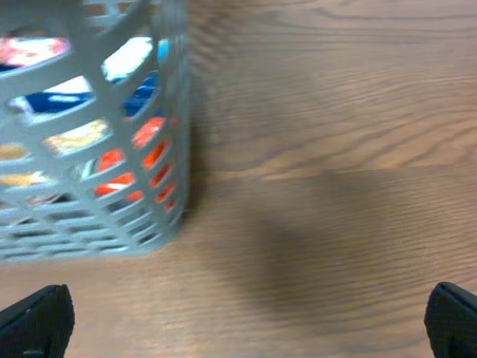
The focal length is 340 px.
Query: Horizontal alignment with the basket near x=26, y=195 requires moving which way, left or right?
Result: Left
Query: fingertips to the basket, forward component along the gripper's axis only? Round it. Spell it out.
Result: Three inches
